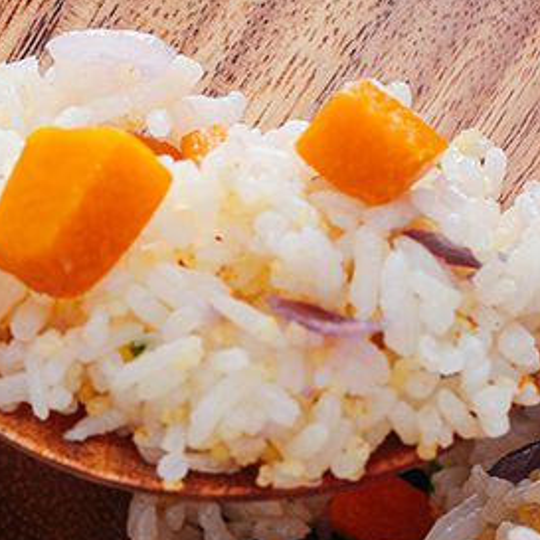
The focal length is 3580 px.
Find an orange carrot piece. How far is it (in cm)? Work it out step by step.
Pixel: (74, 206)
Opposite edges: (8, 271), (141, 141)
Apparent span = sqrt((141 - 8)**2 + (271 - 141)**2) = 186 px
Actual span ~ 1.6 cm
Distance from the camera = focal length * actual span / apparent span = 3580 * 1.6 / 186 = 30.8 cm
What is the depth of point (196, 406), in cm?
30.0
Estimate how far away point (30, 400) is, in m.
0.31
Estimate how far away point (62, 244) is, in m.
0.30
